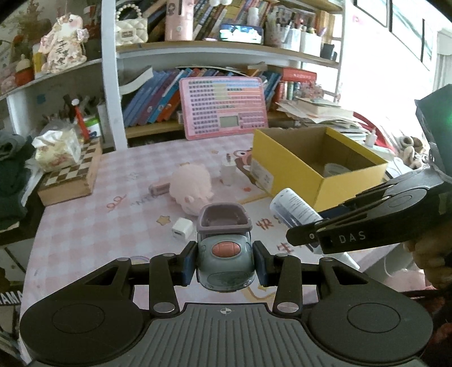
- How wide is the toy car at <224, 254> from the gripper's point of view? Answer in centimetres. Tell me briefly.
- To fit around the toy car at <224, 254>, the fingers should spread 3.3 centimetres.
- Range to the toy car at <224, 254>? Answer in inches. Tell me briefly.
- The z-distance from the camera to the toy car at <224, 254> is 4.7 inches.
